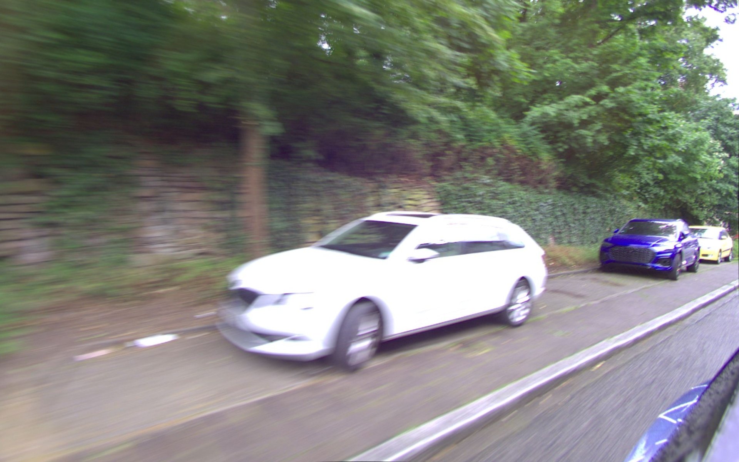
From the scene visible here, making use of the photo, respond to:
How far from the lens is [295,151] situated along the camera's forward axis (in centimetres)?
698

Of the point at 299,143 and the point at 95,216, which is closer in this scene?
the point at 95,216

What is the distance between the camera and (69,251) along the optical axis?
498 centimetres

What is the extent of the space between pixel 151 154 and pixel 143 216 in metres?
0.87

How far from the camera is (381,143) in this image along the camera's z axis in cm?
873

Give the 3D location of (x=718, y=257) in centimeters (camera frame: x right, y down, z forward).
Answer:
(1396, 117, 1509)

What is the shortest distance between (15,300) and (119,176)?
1938mm

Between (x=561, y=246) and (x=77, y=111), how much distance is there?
42.5 ft

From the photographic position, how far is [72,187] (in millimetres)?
4840

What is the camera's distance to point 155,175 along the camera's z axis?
5.70 metres

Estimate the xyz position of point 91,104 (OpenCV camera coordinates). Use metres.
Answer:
(-3.32, -1.43, 4.65)

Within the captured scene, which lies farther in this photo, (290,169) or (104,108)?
(290,169)

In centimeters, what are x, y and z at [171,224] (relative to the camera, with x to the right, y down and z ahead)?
(-296, -4, 587)

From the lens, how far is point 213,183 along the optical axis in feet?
20.1

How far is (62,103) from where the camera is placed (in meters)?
5.13

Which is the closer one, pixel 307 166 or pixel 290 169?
pixel 290 169

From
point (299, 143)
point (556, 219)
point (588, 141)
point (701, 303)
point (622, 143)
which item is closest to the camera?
point (299, 143)

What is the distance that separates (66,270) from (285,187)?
3449 millimetres

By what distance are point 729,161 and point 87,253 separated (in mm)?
27563

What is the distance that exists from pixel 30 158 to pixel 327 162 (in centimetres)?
535

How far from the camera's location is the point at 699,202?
2027 cm

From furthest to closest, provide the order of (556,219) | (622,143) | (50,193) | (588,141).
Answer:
(622,143) > (556,219) > (588,141) > (50,193)

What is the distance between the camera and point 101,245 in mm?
5231
